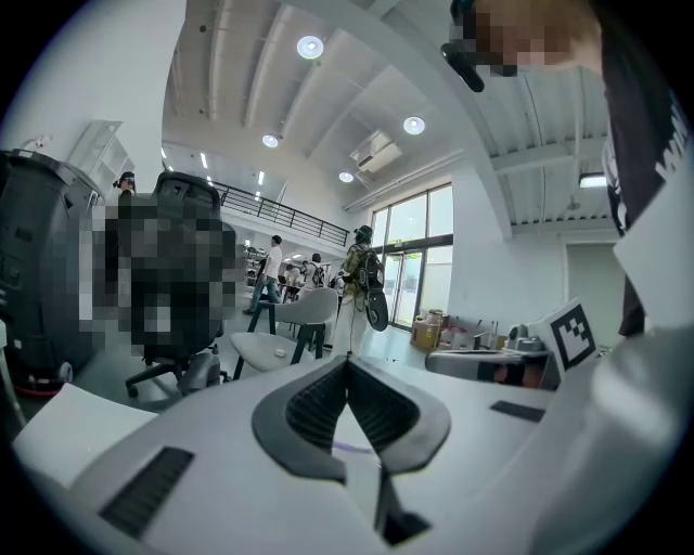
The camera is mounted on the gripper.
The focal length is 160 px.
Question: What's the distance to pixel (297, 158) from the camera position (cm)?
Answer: Maybe 496.5 cm.

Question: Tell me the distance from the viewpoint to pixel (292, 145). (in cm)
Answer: About 470.6 cm.

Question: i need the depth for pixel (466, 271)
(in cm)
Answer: I'd estimate 301.9 cm.

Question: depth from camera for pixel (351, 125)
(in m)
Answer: 3.757 m or so.

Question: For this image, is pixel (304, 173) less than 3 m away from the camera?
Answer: No

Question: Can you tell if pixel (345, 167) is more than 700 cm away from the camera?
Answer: No

